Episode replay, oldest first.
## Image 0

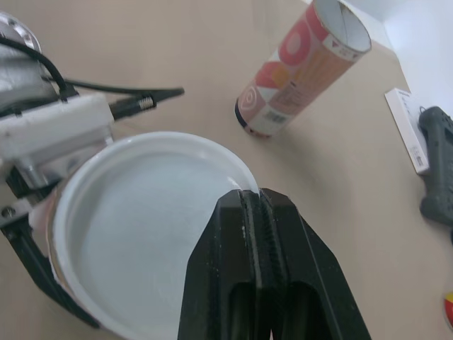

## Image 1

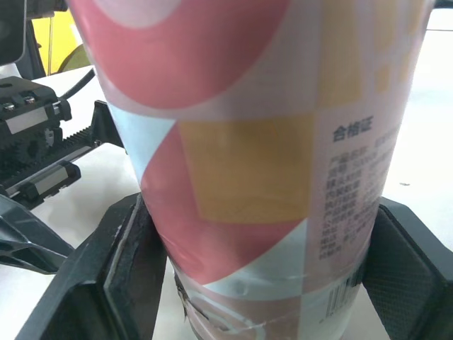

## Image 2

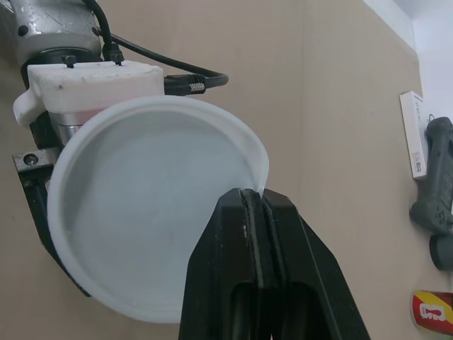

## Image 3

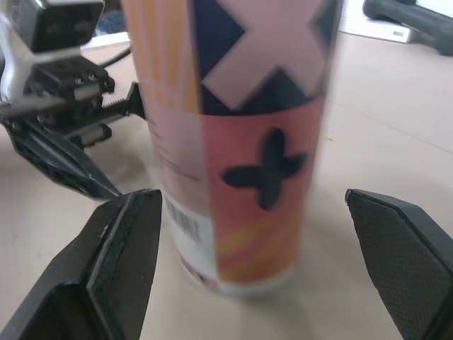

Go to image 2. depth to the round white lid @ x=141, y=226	99 mm.
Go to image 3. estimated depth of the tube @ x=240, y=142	83 mm.
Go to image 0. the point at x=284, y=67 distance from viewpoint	272 mm.
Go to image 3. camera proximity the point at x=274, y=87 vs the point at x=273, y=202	The point at x=274, y=87.
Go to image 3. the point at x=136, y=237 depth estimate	71 mm.
